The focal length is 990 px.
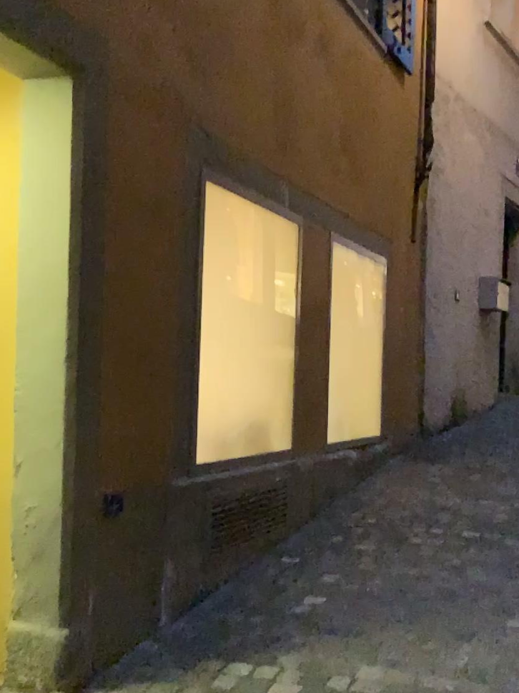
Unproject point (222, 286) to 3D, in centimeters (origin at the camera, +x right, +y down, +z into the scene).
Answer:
(-16, -25, 423)

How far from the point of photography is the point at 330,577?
4121mm

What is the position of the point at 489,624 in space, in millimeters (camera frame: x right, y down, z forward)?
(824, 993, 3491)

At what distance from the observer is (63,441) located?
10.3ft

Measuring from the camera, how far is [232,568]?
4.31 meters

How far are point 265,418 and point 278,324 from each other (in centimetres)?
48

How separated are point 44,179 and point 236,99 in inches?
52.4

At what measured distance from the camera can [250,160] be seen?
4.48 metres

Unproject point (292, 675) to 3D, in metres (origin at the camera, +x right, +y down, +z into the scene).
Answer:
(0.11, 1.05, 3.12)

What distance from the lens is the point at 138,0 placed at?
3481mm

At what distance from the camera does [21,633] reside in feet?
10.5

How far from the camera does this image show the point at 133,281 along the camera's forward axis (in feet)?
11.4

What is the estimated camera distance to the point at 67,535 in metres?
3.15

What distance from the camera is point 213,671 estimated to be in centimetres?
320
